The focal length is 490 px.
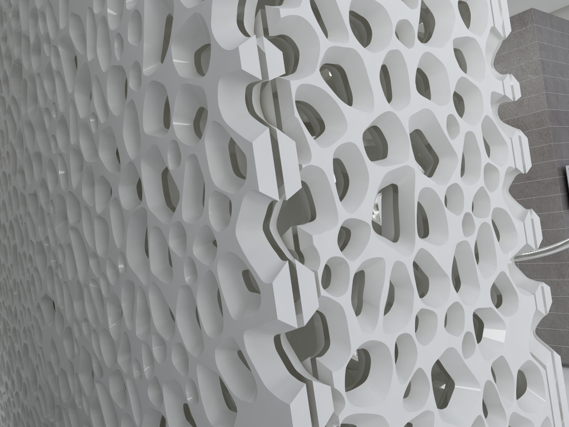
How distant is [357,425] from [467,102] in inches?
43.2

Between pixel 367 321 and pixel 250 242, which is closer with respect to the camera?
pixel 250 242

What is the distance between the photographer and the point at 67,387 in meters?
2.59

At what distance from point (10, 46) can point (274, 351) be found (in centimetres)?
243

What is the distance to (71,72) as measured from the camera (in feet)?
6.57

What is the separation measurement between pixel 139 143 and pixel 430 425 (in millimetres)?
1201

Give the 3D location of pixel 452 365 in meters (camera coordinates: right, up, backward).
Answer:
(0.49, -0.45, -1.45)

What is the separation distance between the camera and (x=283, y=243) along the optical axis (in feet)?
3.88

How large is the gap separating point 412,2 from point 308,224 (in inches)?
31.7

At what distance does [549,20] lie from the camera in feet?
13.2

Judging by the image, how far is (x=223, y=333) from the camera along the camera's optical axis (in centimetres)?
122

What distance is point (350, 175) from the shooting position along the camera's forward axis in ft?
4.21

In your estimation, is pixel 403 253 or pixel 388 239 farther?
pixel 388 239

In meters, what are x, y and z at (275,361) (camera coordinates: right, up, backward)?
(-0.02, -0.34, -1.13)

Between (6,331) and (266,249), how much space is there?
3573mm

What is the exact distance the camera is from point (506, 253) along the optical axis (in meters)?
1.65

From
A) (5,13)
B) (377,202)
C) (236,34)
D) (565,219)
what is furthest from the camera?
(377,202)

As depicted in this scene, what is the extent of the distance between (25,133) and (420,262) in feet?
7.21

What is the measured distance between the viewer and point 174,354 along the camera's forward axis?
1.47 m

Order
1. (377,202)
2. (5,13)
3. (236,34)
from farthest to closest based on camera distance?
(377,202) > (5,13) > (236,34)

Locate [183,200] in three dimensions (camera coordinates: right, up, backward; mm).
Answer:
(-271, 35, -1315)

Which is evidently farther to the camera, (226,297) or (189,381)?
(189,381)

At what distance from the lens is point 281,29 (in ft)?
3.86
